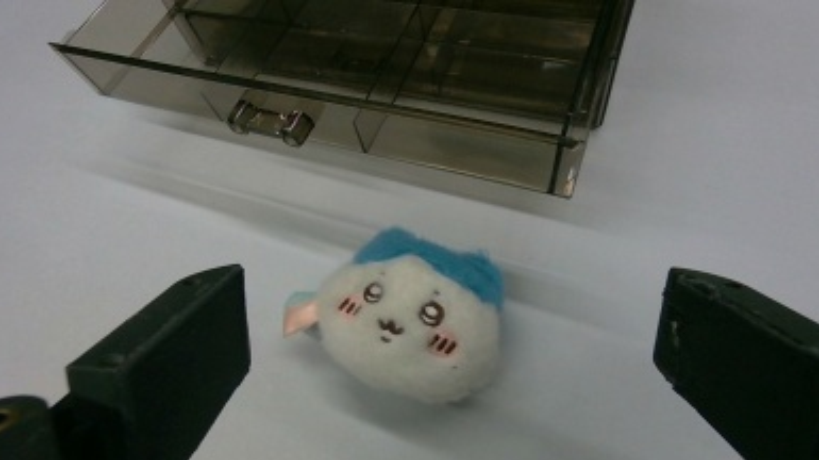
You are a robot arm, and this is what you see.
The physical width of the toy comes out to 0.063 m.
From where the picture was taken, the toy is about 0.142 m away.
